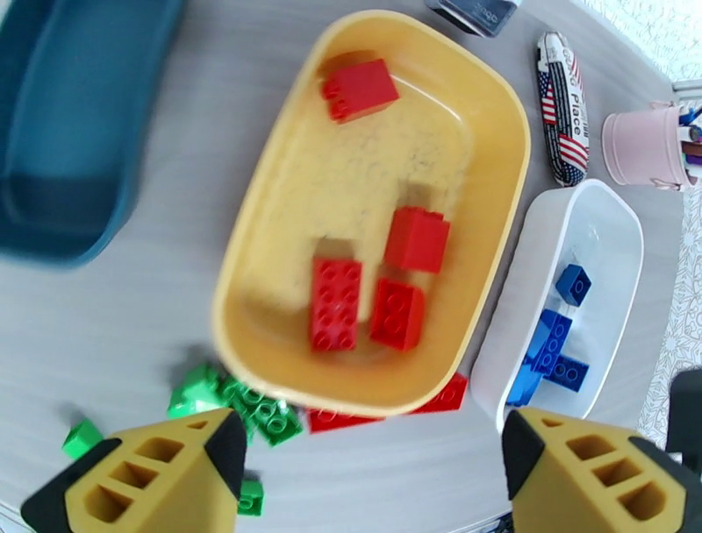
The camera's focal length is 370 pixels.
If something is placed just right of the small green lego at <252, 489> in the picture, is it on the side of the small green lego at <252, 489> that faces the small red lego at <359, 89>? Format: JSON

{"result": "yes"}

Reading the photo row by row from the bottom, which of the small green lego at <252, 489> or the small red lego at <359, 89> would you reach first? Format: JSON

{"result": "the small green lego"}

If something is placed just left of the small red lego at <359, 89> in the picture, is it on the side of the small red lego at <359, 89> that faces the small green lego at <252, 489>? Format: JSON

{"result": "yes"}

